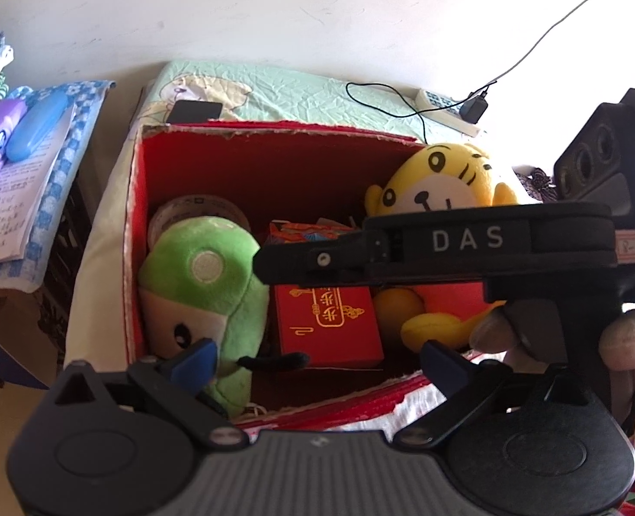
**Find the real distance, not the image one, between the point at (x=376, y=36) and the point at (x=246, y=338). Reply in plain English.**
Roughly 65.6 cm.

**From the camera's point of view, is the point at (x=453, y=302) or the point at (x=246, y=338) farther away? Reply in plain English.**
It's the point at (x=453, y=302).

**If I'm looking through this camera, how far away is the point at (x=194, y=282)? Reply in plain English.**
Looks like 13.8 cm.

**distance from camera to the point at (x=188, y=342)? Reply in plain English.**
I'd estimate 14.3 cm.

